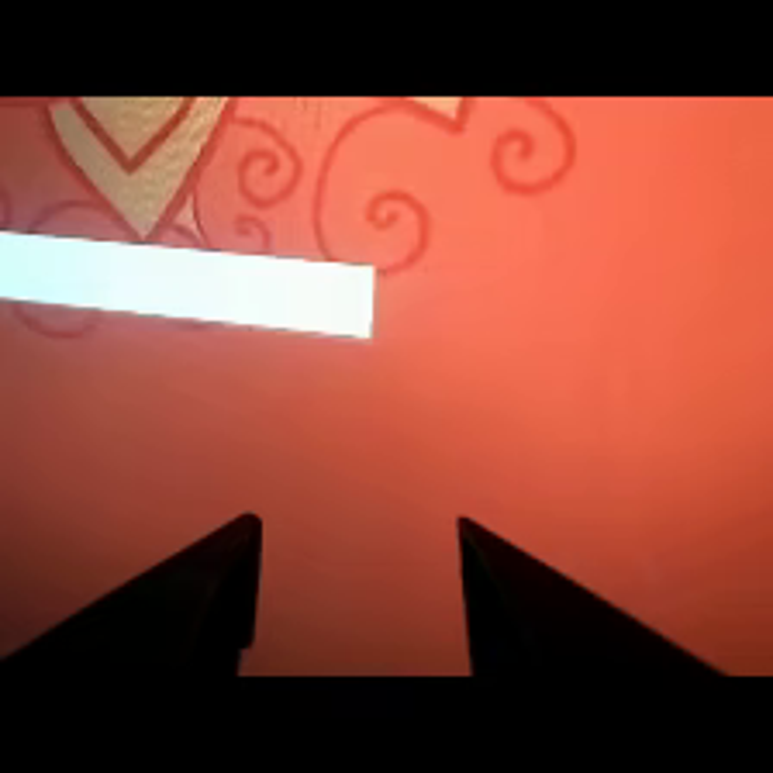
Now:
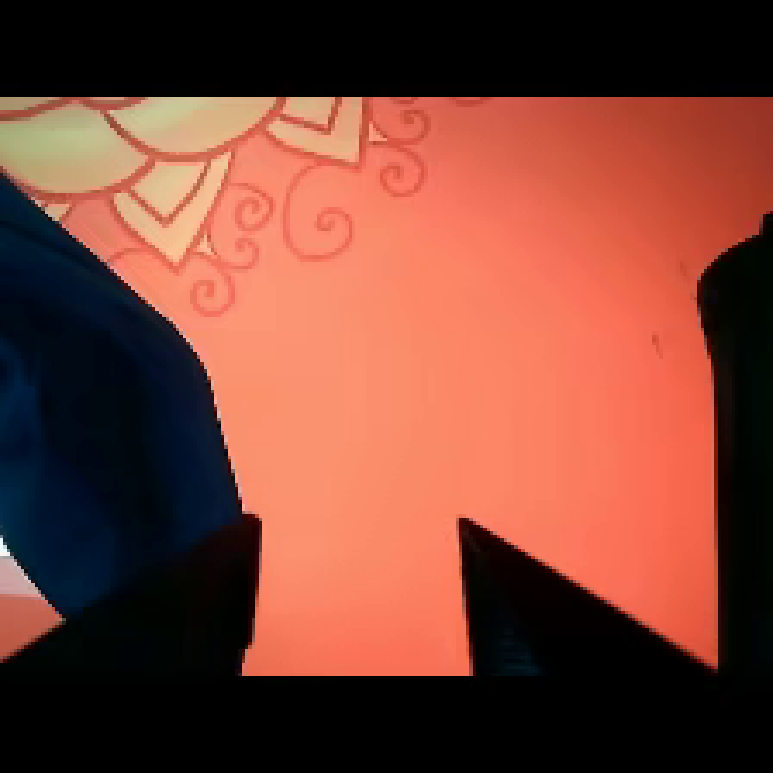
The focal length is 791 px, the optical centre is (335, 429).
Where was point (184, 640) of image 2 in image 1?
on the gripper
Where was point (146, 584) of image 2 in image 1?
on the gripper
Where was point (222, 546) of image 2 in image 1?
on the gripper
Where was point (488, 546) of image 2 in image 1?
on the gripper
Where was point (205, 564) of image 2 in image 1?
on the gripper
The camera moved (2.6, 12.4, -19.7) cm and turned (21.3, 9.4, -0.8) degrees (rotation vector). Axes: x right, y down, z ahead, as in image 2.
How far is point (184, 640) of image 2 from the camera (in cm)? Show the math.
Same point in image 1: it moves with the camera, so can't triangulate
Depth: about 11.2 cm
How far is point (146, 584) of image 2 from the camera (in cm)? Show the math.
Same point in image 1: it moves with the camera, so can't triangulate
Depth: about 12.4 cm
